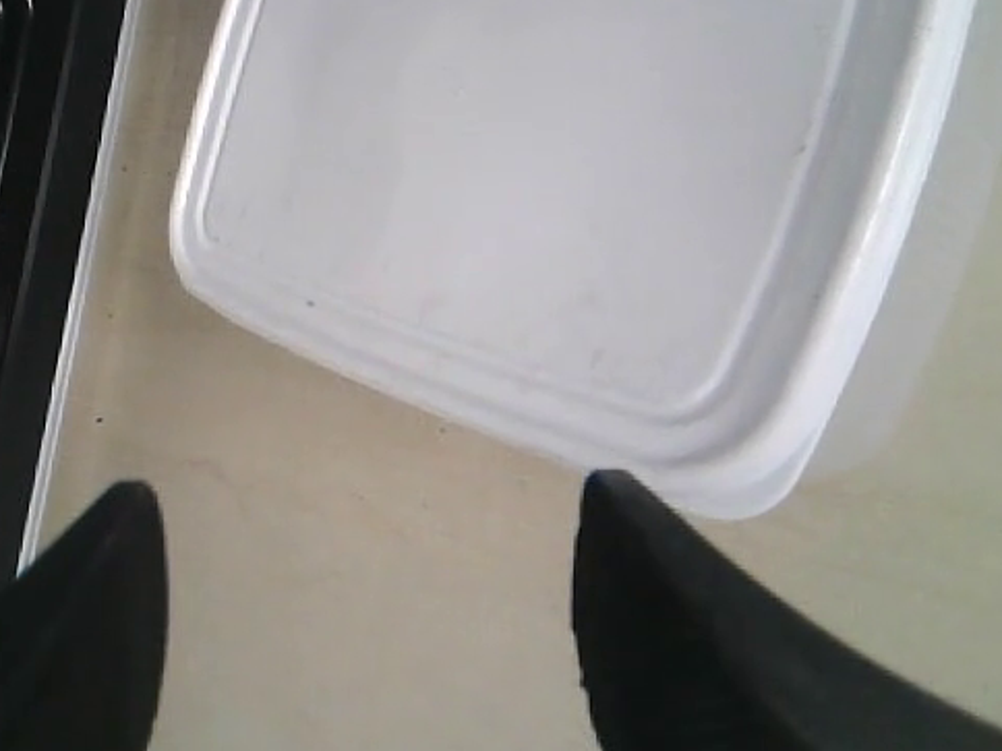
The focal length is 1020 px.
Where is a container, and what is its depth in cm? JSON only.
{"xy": [553, 135], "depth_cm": 21.4}
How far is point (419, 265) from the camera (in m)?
0.23
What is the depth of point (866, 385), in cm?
21.4
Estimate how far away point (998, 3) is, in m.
0.21
